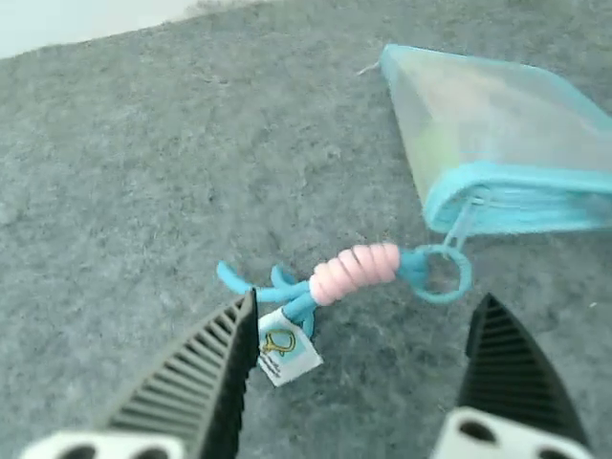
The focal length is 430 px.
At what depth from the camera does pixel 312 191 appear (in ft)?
0.81

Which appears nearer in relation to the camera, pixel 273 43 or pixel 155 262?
pixel 155 262

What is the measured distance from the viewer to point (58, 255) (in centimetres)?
24.2

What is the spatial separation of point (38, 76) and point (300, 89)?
0.660 ft

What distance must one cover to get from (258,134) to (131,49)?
0.14 m

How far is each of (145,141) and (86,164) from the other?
39 mm

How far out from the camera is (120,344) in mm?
213

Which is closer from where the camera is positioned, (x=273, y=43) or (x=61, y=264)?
(x=61, y=264)

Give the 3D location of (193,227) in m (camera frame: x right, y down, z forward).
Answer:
(-0.062, -0.003, 0.243)

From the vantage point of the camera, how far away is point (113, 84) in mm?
311

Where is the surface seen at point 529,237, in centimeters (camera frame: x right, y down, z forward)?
(11.3, 0.2, 21.8)

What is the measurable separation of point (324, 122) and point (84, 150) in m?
0.16

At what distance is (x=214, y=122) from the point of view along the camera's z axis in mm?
282

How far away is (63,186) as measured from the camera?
26.6cm

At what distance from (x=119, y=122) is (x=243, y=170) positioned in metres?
0.10

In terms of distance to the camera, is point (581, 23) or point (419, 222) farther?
point (581, 23)

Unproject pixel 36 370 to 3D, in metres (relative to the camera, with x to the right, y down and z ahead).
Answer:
(-0.130, 0.067, 0.210)

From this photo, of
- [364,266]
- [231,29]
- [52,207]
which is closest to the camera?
[364,266]

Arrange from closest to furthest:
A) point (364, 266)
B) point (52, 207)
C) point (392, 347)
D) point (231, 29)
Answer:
1. point (364, 266)
2. point (392, 347)
3. point (52, 207)
4. point (231, 29)

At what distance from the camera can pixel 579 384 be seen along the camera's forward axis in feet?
0.60

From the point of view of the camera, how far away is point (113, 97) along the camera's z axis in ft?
1.00

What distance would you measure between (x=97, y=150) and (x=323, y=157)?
0.15 metres

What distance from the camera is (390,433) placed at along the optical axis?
0.18m
